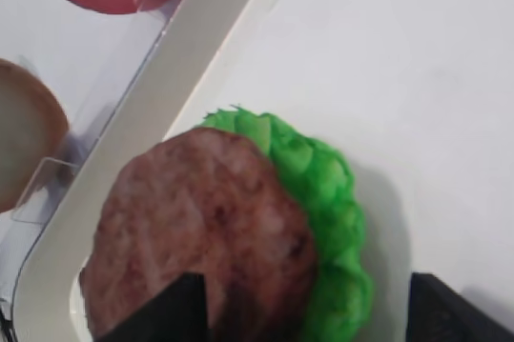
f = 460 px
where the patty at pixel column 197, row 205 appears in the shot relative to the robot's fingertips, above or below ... above
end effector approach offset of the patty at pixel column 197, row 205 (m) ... 0.026
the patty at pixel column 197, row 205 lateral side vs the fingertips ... left
